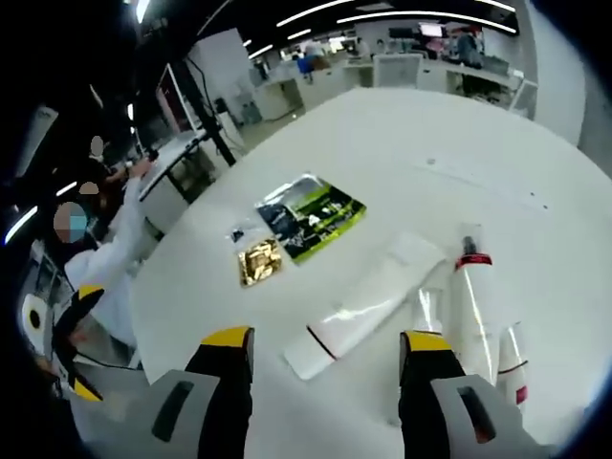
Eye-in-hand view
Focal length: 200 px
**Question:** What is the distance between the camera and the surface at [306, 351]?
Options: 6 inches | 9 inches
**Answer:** 6 inches

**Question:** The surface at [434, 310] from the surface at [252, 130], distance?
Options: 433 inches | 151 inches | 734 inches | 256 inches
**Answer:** 151 inches

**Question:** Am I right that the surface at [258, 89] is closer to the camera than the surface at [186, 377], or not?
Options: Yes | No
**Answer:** No

